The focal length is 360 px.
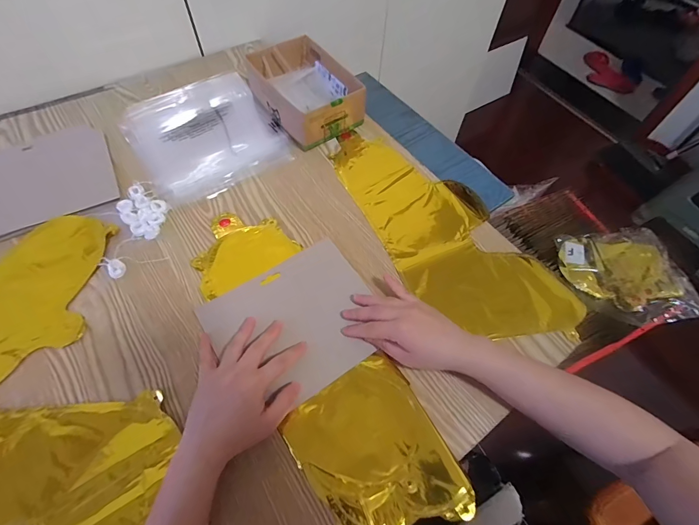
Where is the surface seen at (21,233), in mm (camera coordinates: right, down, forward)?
(-438, -39, 486)

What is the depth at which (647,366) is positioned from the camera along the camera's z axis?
1.35m

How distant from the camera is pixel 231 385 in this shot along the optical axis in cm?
35.9

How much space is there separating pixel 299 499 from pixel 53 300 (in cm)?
36.4

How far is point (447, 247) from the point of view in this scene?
0.50 metres

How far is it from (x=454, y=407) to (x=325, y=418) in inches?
5.59

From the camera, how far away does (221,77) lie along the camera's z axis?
667 mm

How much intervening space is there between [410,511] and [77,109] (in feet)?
2.53

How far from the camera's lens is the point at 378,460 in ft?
1.18

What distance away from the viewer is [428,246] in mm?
500

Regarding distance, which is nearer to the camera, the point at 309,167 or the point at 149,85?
the point at 309,167

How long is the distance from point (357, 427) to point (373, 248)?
0.23 metres

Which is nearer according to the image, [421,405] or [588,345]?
[421,405]

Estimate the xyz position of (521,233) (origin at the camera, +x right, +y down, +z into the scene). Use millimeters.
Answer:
(401, -67, 824)

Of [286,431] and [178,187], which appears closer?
[286,431]

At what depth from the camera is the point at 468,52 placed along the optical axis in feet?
4.20

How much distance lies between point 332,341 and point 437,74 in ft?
4.31

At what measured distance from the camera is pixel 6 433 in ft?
1.18

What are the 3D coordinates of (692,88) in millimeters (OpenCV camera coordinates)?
(1476, -747, 1501)

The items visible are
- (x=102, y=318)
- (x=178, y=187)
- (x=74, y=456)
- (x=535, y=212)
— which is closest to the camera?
(x=74, y=456)

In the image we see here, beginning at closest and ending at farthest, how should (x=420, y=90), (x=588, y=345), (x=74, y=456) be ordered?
(x=74, y=456)
(x=588, y=345)
(x=420, y=90)

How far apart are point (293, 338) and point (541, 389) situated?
10.79 inches

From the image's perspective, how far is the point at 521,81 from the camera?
6.403 ft
